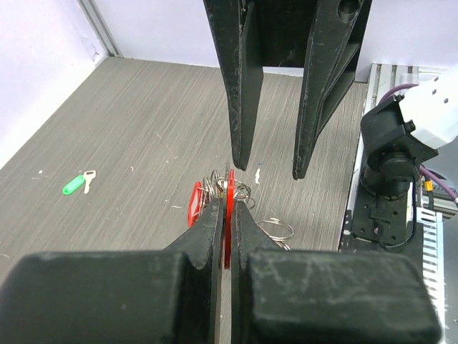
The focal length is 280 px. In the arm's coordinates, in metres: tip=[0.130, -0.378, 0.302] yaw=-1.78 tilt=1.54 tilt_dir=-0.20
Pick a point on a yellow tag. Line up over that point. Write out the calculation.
Yellow tag: pixel (428, 184)
Going straight down, the gripper lands at: (261, 315)
Gap right in the picture: about 0.274 m
Gap up in the picture: about 0.178 m
Picture right, in the arm's axes = (cos(yaw), sin(yaw)) = (cos(-1.78), sin(-1.78)) = (-0.208, -0.978)
Picture up, in the arm's axes = (-sin(yaw), cos(yaw)) = (0.978, -0.208)
Move = gap right * picture right + gap up * picture up = 0.274 * (-0.208, -0.978) + 0.178 * (0.978, -0.208) = (0.117, -0.305) m
Goal = tip + move = (0.130, -0.378) + (0.117, -0.305) = (0.247, -0.683) m
Distance to move = sqrt(0.117^2 + (-0.305)^2) = 0.327 m
Lined up already (within 0.02 m)? 0.327 >= 0.02, so no
